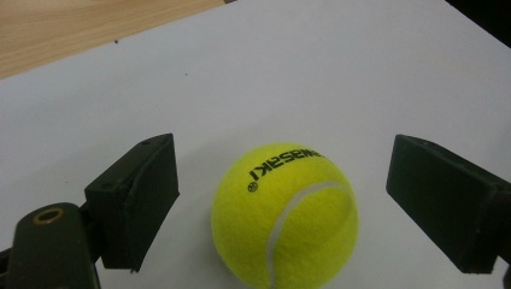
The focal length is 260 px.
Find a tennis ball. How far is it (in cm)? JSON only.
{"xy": [285, 216], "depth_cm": 9.4}
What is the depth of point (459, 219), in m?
0.073
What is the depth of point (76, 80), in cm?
17.2
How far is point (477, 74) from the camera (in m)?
0.282
